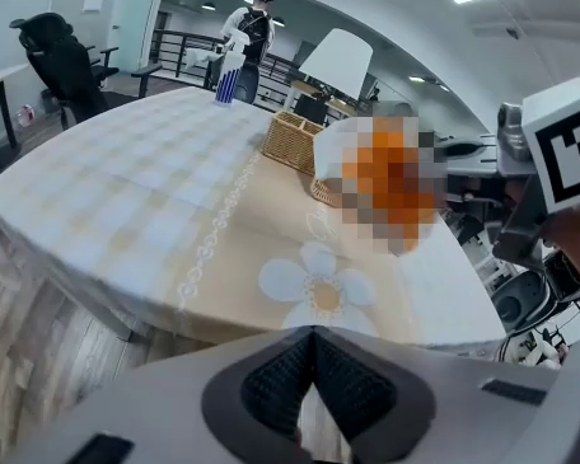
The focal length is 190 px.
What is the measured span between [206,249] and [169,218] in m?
0.07

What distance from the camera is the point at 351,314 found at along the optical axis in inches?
9.90

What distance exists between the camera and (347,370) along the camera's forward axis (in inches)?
2.76

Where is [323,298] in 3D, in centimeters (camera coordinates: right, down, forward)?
(4.6, 9.2, 25.5)

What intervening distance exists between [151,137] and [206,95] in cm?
38.0

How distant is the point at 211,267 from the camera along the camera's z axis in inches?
8.95

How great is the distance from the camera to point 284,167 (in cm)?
43.9

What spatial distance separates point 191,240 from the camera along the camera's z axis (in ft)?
0.78

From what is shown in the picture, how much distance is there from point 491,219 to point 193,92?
853 millimetres

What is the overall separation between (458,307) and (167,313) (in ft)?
1.90

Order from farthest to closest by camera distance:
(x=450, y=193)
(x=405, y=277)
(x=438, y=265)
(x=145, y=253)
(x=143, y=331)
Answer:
(x=438, y=265) → (x=405, y=277) → (x=145, y=253) → (x=143, y=331) → (x=450, y=193)

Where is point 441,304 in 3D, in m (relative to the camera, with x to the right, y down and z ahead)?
(0.335, 0.164, 0.335)

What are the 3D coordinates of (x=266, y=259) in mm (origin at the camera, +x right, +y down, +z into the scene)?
(-33, 38, 263)

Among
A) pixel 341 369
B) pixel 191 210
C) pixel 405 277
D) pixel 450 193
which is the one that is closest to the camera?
pixel 341 369

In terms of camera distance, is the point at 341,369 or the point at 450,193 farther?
the point at 450,193

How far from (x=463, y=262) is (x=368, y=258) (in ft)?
1.64

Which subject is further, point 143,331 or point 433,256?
point 433,256

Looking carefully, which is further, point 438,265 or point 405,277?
point 438,265

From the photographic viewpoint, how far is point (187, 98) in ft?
1.71

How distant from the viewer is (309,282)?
264 mm

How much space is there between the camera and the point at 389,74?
10.866ft

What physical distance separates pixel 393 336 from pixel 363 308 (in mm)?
69

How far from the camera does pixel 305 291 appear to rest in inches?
9.92
